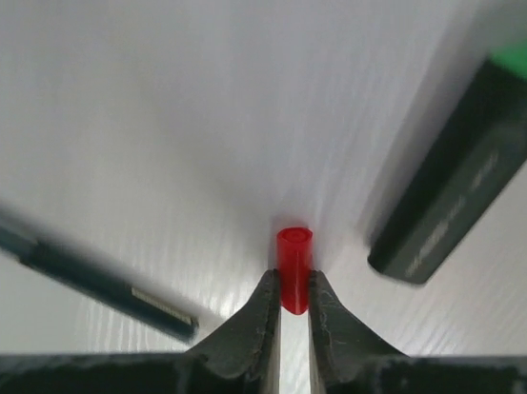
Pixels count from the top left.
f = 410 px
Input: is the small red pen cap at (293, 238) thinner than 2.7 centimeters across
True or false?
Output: True
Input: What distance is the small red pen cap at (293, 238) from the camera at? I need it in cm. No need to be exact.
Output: Around 14 centimeters
